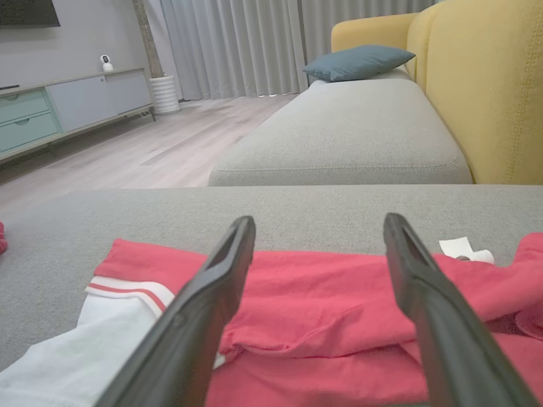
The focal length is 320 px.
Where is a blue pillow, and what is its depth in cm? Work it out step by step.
Location: (359, 62)
Opposite edges: (311, 75), (406, 51)
Size in the image = sqrt((406 - 311)^2 + (75 - 51)^2) = 98 px
Physical size ≈ 51.8 cm
Distance from the camera = focal length * physical size / size in the image = 320 * 51.8 / 98 = 169.1 cm
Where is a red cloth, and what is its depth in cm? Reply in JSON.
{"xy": [318, 346], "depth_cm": 18.9}
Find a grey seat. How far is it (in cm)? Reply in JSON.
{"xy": [13, 302], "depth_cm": 28.5}
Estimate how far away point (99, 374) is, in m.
0.189
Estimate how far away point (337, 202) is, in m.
0.396
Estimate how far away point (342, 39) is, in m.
2.676
